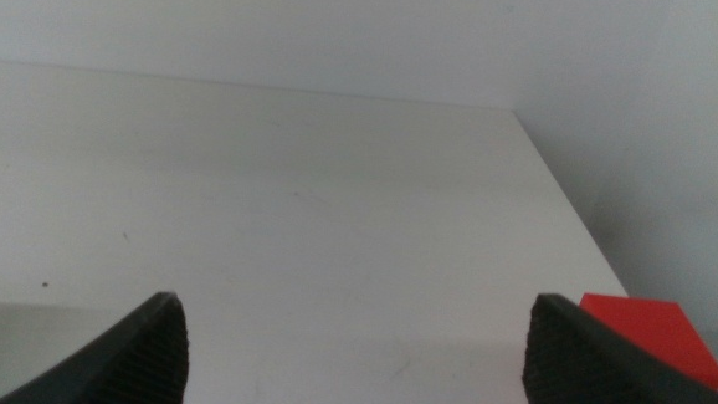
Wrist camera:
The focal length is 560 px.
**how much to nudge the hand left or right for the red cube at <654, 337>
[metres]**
0.151 m to the right.

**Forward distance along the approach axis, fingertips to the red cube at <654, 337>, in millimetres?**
Roughly 133 mm.

